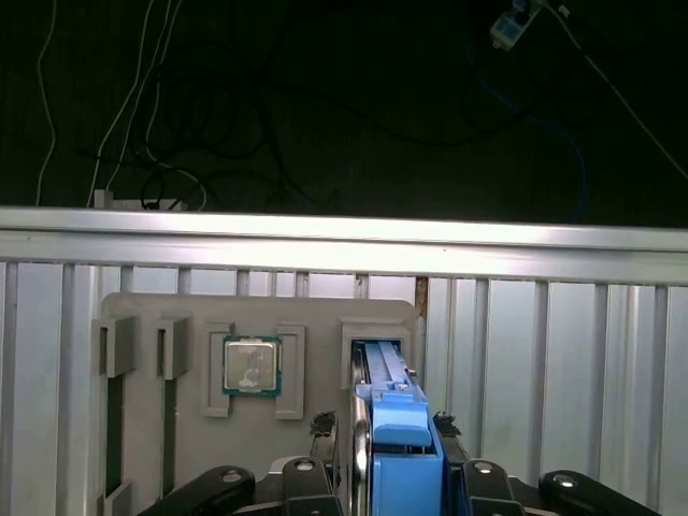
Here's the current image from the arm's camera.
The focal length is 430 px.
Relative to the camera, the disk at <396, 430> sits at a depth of 0.126 m.
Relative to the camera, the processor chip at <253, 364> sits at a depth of 0.264 m.
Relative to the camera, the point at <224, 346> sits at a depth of 0.268 m.
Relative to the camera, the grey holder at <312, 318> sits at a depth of 0.276 m.
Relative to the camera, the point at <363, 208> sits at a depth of 1.109 m.
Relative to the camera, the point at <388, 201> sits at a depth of 1.108 m.
